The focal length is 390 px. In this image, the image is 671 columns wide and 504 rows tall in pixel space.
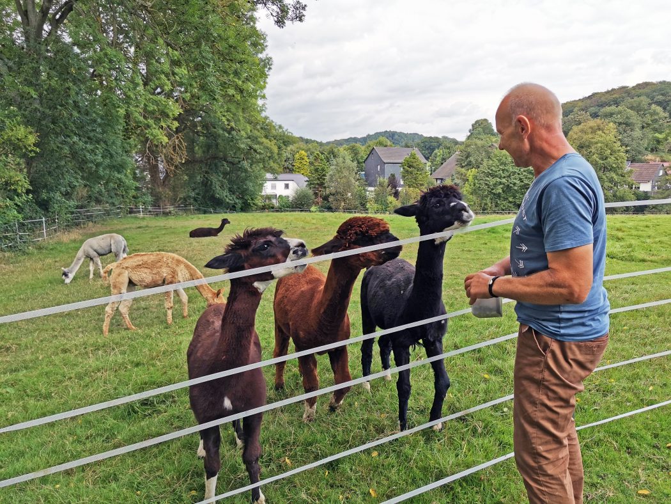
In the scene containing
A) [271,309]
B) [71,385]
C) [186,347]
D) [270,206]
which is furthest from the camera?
[270,206]

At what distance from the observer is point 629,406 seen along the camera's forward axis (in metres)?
3.66

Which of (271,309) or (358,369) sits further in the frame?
(271,309)

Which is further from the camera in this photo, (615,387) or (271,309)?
(271,309)

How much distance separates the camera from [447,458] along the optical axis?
9.82 ft

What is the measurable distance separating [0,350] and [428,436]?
6.50m

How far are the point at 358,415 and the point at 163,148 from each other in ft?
55.6

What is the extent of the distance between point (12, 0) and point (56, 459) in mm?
17487

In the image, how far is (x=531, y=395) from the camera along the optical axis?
1.59 metres

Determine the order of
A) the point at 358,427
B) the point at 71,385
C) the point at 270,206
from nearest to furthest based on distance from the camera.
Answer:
the point at 358,427 → the point at 71,385 → the point at 270,206

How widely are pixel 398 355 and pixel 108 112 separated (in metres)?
11.5

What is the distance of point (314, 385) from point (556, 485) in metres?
2.14

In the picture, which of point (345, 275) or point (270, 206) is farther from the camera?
point (270, 206)

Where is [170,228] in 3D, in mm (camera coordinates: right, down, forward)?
(-8933, -1296, 21234)

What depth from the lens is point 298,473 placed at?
2984mm

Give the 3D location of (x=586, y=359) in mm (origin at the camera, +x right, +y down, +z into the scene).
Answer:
(996, 426, 1555)

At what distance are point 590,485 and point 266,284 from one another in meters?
2.66

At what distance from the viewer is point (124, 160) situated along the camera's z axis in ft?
59.6

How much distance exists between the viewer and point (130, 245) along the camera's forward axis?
15820mm

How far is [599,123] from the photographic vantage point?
29.7m

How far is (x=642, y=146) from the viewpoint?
3269cm

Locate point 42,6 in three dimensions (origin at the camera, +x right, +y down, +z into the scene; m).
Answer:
(-9.46, -7.91, 12.68)

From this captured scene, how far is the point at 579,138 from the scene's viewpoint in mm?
27109
